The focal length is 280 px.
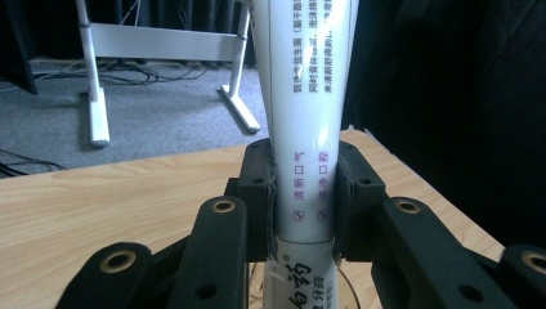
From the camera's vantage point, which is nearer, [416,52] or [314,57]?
[314,57]

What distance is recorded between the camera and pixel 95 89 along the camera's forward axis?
1.390 meters

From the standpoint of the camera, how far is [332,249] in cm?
9.1

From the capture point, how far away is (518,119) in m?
0.928

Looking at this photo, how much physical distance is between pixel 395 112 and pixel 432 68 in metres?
0.257

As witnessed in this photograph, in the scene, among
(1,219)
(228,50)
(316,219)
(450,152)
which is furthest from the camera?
(228,50)

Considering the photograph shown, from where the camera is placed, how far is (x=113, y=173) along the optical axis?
1.054 feet

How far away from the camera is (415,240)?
2.40 inches

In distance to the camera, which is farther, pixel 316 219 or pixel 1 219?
pixel 1 219

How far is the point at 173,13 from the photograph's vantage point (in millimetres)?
1719

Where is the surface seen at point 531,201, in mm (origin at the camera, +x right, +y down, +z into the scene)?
(842, 153, 906)

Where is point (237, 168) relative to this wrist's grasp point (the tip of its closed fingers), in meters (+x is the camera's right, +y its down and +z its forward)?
(-0.058, 0.016, 0.267)

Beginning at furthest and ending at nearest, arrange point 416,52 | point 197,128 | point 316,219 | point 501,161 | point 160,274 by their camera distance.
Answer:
point 197,128 → point 416,52 → point 501,161 → point 316,219 → point 160,274

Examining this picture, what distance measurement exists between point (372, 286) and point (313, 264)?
23.3 centimetres

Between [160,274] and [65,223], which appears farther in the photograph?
[65,223]

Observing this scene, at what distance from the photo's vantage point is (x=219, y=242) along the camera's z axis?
0.061 metres

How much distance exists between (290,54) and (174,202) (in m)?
0.270

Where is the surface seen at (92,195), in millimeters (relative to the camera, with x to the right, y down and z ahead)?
(-190, 42, 291)

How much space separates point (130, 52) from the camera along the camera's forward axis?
1380 mm

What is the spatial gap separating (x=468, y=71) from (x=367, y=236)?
126.5 centimetres

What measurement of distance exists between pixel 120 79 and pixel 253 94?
830 millimetres

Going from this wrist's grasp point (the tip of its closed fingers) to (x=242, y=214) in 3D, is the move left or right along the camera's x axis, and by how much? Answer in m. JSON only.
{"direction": "left", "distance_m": 0.017}

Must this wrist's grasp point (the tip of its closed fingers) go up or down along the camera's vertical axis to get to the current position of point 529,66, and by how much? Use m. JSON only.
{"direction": "up", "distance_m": 0.288}

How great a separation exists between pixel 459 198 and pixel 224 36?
1.370 m

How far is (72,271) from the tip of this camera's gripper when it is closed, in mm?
231

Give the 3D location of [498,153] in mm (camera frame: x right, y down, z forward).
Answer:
(800, -3, 982)

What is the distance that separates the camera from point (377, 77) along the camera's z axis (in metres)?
1.354
